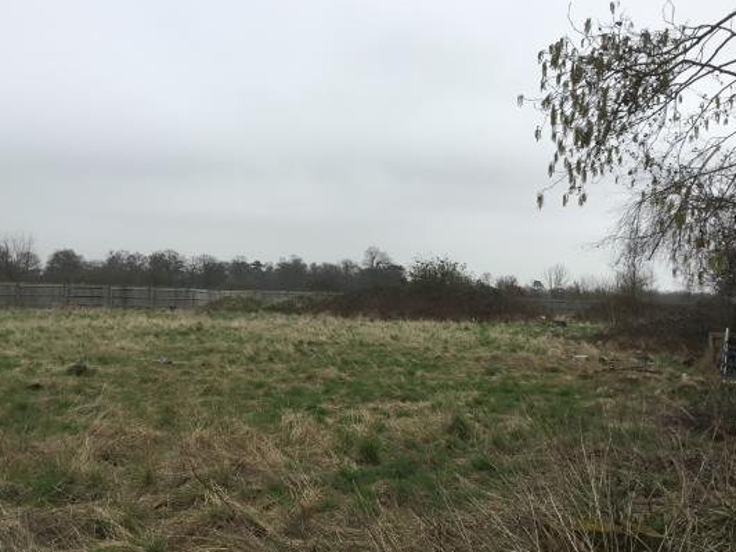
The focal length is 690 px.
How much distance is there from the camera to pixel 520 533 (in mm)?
3371

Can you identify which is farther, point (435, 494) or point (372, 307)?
point (372, 307)

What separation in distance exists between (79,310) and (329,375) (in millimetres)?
27676

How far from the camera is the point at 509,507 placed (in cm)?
373

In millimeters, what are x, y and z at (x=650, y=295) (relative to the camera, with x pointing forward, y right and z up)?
(45648, 18433, -1279)

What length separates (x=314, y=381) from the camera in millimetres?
11838

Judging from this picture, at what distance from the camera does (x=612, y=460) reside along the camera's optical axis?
5305 mm

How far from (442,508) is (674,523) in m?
2.02

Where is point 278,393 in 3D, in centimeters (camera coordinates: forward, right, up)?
(1053, -137, -181)

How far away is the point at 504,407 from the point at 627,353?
10.8 meters

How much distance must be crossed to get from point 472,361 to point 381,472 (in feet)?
30.6

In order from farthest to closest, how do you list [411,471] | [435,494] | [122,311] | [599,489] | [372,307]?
[372,307]
[122,311]
[411,471]
[435,494]
[599,489]

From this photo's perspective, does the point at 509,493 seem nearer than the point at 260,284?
Yes

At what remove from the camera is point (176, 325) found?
22467 mm

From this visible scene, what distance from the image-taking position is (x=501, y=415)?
926 centimetres

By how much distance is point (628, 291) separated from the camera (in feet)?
136

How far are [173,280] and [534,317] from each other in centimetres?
3573

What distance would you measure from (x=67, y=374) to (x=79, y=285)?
118ft

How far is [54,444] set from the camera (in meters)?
6.97

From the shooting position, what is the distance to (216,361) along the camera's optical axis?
13682 millimetres

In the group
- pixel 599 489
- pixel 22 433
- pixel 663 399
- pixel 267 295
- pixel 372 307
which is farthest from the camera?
pixel 267 295

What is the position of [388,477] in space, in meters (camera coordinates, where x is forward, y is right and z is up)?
(6.19, 0.18, -1.82)

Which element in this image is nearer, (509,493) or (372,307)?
(509,493)
